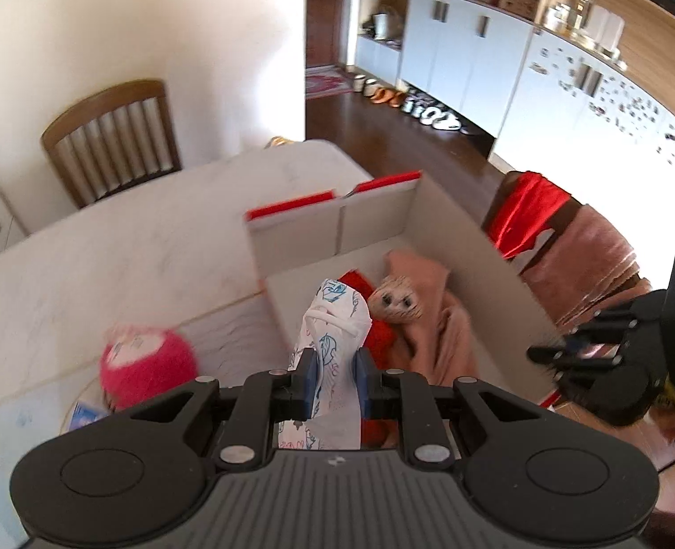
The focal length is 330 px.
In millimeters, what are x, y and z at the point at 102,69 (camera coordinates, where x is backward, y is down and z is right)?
(-707, -658, -747)

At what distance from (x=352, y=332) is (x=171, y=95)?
1180mm

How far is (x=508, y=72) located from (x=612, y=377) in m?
1.956

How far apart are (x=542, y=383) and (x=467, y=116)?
2.109 m

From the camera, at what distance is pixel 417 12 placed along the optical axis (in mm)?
1744

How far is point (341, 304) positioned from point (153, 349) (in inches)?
7.87

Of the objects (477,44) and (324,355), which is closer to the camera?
(324,355)

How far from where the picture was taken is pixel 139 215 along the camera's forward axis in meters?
0.447

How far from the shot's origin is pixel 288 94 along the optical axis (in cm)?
118.0

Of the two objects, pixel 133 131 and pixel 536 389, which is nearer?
pixel 536 389

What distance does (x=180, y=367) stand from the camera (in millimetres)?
259

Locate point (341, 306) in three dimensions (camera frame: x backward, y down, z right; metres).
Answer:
(-0.149, 0.014, 0.002)

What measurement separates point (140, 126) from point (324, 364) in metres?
1.121

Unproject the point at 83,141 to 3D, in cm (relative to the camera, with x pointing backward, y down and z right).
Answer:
(-78.4, -43.4, -82.5)

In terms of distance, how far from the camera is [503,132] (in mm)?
1719

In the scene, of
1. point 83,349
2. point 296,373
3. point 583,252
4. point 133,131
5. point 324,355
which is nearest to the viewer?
point 296,373

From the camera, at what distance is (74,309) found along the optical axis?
34.3 centimetres

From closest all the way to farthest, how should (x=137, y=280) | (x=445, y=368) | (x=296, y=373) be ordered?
(x=296, y=373) < (x=445, y=368) < (x=137, y=280)

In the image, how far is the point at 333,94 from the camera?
2394 mm

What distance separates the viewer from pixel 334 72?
265.0cm

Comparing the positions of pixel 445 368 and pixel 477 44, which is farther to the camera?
pixel 477 44

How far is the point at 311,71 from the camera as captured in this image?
2641mm

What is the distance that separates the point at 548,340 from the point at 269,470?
0.945ft
